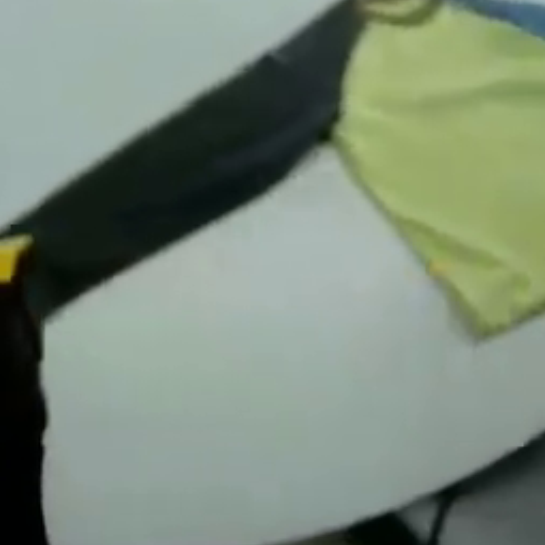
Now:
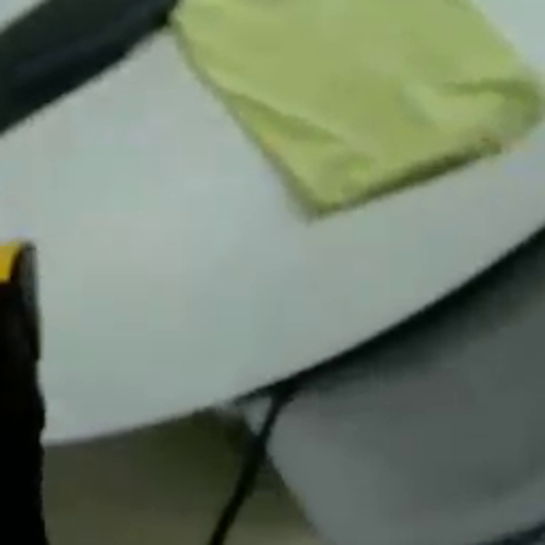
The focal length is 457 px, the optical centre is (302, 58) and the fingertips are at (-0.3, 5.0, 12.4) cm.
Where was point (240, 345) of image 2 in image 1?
[407, 458]
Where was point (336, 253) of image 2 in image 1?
[498, 371]
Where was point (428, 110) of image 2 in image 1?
out of view
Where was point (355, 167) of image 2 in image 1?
[518, 289]
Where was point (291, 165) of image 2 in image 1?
[460, 288]
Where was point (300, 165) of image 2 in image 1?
[468, 288]
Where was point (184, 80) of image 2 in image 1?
[352, 200]
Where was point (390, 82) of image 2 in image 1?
[543, 200]
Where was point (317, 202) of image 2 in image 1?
[483, 325]
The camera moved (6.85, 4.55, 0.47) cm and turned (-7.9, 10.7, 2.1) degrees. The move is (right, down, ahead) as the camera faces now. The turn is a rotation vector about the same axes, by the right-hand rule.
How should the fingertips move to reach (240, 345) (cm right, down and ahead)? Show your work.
In image 1: (407, 458)
Lens distortion: too large to triangulate
Depth ~ 22.3 cm
Right of the camera ~ -3.5 cm
Down from the camera ~ 16.5 cm
Offset = (right, down, depth) - fingertips = (-3.5, 16.5, 22.3) - (-0.3, 5.0, 12.4) = (-3.2, 11.5, 9.9) cm
If I closed now, would that point be between the fingertips? no
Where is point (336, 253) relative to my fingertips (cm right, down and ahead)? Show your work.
In image 1: (498, 371)
Lens distortion: too large to triangulate
Depth ~ 27.3 cm
Right of the camera ~ 2.2 cm
Down from the camera ~ 12.5 cm
Offset = (right, down, depth) - fingertips = (2.2, 12.5, 27.3) - (-0.3, 5.0, 12.4) = (2.5, 7.5, 14.9) cm
If I closed now, would that point be between the fingertips? no
